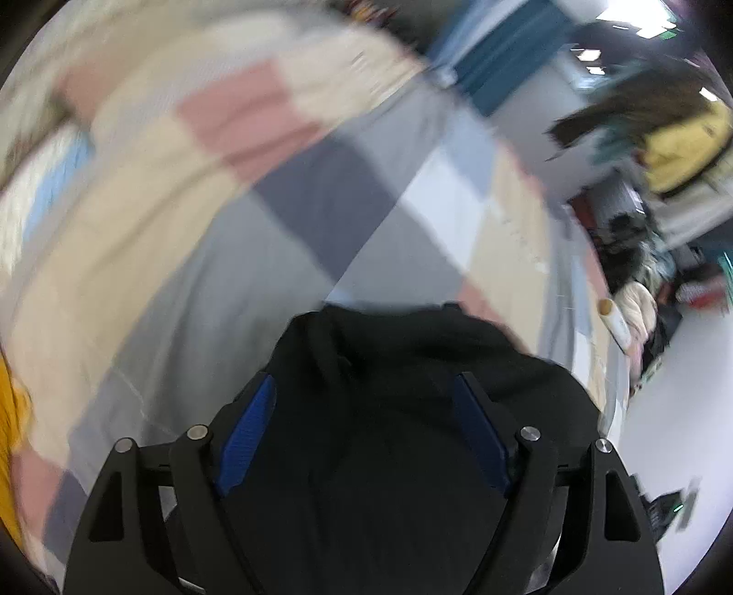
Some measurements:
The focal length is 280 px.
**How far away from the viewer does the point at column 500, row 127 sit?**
Roughly 1.582 m.

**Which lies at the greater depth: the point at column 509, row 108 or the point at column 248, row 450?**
The point at column 509, row 108 is the farther one.

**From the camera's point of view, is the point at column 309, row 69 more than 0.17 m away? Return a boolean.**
true

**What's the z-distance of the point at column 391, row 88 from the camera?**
0.454 m or so.

